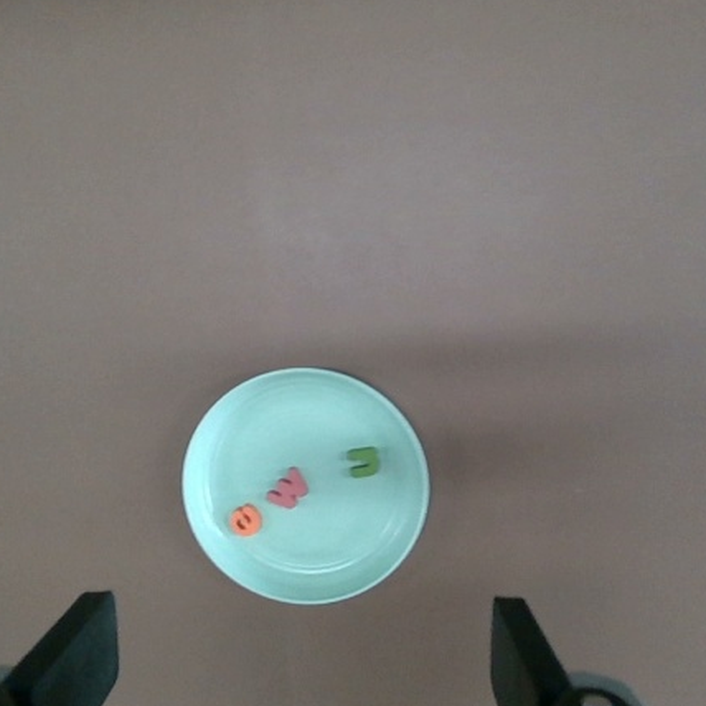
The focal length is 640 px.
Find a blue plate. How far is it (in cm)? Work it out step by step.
Pixel: (327, 543)
Opposite edges: (183, 485), (428, 485)
Size in the image = 428 - 183 = 245 px
Real size: about 19.8 cm
Depth = focal length * real size / size in the image = 640 * 19.8 / 245 = 51.7 cm
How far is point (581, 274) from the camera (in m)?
0.498
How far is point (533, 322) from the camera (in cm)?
50.6
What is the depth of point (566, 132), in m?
0.482
